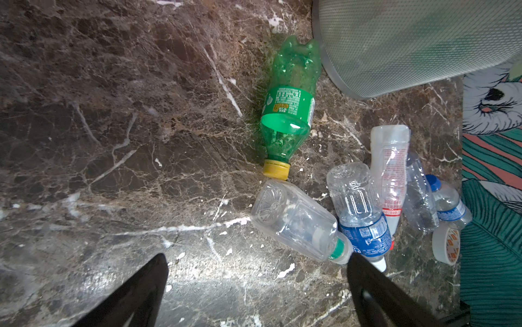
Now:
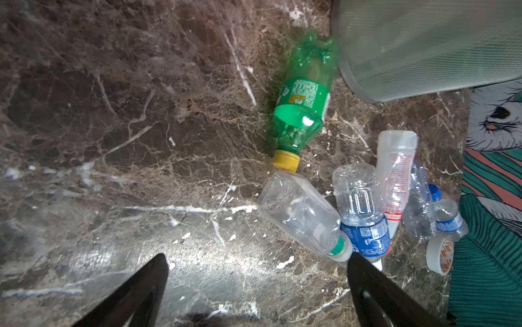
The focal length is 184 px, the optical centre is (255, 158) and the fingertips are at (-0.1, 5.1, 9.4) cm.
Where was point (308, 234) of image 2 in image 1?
[304, 242]
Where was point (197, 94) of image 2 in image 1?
[180, 112]
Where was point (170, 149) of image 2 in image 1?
[157, 170]
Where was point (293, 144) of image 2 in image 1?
[282, 152]
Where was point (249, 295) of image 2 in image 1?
[252, 308]
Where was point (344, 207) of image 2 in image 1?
[341, 209]
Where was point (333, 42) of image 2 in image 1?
[313, 46]
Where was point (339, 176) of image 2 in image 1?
[334, 178]
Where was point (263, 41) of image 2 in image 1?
[244, 52]
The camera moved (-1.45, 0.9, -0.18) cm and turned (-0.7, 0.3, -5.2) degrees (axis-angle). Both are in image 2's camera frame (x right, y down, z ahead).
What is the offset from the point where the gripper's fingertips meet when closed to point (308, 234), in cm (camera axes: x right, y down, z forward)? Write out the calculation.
In image 1: (304, 242)
Lens distortion: small
With the camera's turn undone = (304, 242) rotated by (0.7, -0.3, 5.2) degrees = (295, 243)
Disparity in x = 295 - 308 = -13 px
Pixels from centre = 295 - 255 = 40 px
Depth = (focal length · move right - pixels from centre · move ahead) / disparity = (184 · (-1.45) - 40 · (-0.18)) / (-13) = (-266.8 - (-7.2)) / (-13) = -259.6 / (-13) = 20.0 cm
Right of the camera ≈ 5.8 cm
Down from the camera ≈ 7.8 cm
Offset = (right, down, depth) - fingertips = (5.8, 7.8, 20.0) - (-0.1, 5.1, 9.4) = (5.9, 2.7, 10.6) cm
Is that point where the fingertips would close? no
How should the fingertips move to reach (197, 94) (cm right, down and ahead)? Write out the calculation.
In image 1: (180, 112)
Lens distortion: small
With the camera's turn undone = (180, 112) rotated by (0.7, -0.3, 5.2) degrees = (183, 103)
Disparity in x = 183 - 197 = -14 px
Pixels from centre = 183 - 255 = -72 px
Depth = (focal length · move right - pixels from centre · move ahead) / disparity = (184 · (-1.45) - (-72) · (-0.18)) / (-14) = (-266.8 - 12.96) / (-14) = -279.76 / (-14) = 20.0 cm
Right of the camera ≈ -6.3 cm
Down from the camera ≈ -6.5 cm
Offset = (right, down, depth) - fingertips = (-6.3, -6.5, 20.0) - (-0.1, 5.1, 9.4) = (-6.2, -11.6, 10.6) cm
Is that point where the fingertips would close? no
